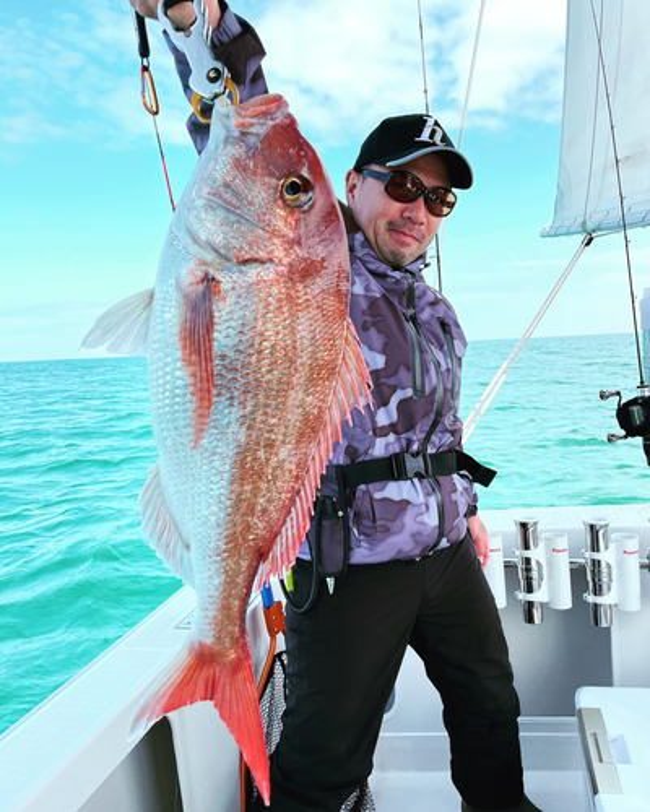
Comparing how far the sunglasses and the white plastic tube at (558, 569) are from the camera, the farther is the white plastic tube.
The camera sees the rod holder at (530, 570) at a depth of 2.34 m.
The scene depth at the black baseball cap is 1.84 m.
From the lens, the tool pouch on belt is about 1.74 m away.
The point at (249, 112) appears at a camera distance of 1.36 m.
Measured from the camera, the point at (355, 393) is 1.41 m away.
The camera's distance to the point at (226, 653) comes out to 1.44 m.
